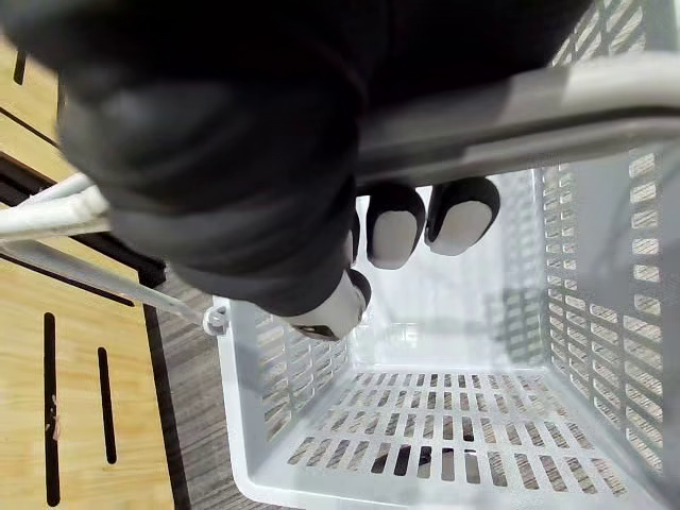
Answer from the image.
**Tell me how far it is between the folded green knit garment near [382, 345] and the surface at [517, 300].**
No folded green knit garment visible.

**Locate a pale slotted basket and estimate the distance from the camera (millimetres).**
[595, 352], 238 mm

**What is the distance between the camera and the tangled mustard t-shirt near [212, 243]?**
Not visible.

